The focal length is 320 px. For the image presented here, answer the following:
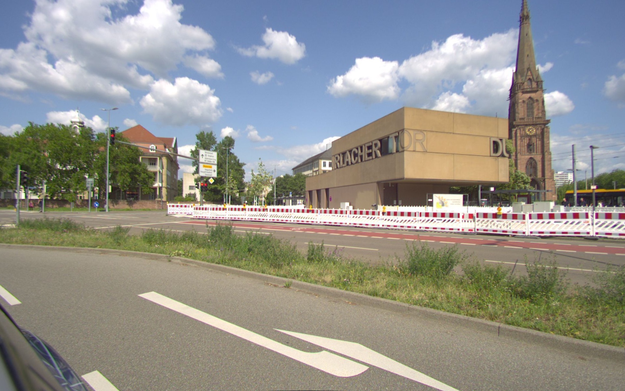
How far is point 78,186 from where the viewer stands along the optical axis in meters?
71.3

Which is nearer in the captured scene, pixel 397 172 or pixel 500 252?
pixel 500 252

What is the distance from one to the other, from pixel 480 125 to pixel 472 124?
669 millimetres

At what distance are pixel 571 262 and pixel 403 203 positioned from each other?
57.2ft

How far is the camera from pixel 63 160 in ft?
233

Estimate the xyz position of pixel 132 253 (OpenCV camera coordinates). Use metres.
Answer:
(-4.55, 1.50, 8.45)

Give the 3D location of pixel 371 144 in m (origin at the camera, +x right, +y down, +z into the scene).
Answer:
(5.05, -3.81, 25.69)

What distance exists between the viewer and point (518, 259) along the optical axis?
8.59 m

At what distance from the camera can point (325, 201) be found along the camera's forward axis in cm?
3567

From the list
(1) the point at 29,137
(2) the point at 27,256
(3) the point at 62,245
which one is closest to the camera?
(2) the point at 27,256

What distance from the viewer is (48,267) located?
23.5 feet

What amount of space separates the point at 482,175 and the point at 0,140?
97.3 metres

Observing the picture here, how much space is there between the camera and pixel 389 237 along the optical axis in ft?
45.8

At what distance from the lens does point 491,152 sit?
23.7m

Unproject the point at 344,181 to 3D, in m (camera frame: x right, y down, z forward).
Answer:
(3.48, -1.16, 30.63)

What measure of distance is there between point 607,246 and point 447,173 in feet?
39.9

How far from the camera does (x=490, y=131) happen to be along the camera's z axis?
2374cm

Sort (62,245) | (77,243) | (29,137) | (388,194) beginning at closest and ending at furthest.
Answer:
(62,245) < (77,243) < (388,194) < (29,137)

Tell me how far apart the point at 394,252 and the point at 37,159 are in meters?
73.1

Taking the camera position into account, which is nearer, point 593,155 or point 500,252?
point 500,252

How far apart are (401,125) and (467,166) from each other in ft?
19.0

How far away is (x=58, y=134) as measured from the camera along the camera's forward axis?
239 feet
